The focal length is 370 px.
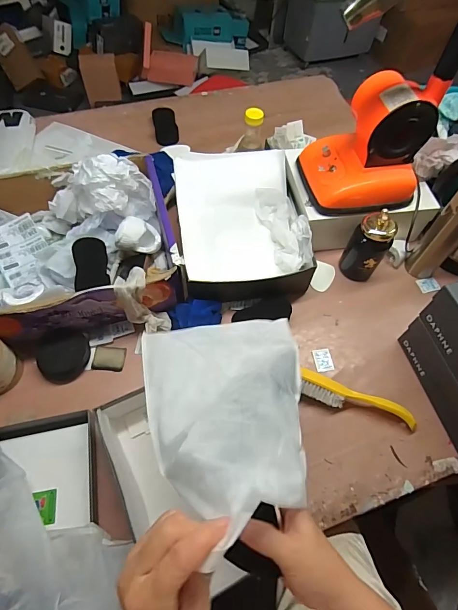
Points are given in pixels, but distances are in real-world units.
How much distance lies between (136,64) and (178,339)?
7.849ft

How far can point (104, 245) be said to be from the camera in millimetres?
710

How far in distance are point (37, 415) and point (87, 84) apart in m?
2.064

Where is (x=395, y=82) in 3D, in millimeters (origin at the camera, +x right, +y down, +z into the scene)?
(303, -406, 666)

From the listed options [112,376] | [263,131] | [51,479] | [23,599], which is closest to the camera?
[23,599]

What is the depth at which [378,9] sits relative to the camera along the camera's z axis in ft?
1.624

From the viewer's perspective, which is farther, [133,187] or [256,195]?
[256,195]

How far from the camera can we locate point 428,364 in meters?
0.666

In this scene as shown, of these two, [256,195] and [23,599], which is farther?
[256,195]

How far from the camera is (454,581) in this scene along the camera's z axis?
97.2cm

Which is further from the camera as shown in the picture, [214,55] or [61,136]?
[214,55]

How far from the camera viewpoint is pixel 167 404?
42.3 centimetres

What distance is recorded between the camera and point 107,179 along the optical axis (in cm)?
67.7

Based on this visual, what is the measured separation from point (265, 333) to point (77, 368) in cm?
37.6

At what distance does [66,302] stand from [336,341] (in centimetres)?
51.4

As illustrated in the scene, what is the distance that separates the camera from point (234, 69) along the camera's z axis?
2286 millimetres

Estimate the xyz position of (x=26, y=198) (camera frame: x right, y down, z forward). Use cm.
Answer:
(-44.5, -23.5, 80.5)

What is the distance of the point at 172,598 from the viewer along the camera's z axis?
0.233 meters

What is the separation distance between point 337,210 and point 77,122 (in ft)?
2.656

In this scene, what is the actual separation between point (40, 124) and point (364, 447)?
118.1 cm

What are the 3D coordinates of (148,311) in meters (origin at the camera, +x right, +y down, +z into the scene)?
(-0.154, 0.012, 0.698)

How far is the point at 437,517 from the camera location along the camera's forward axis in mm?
1016

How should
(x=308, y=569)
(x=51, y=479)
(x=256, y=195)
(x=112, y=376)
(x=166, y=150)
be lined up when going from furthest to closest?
1. (x=166, y=150)
2. (x=256, y=195)
3. (x=112, y=376)
4. (x=51, y=479)
5. (x=308, y=569)
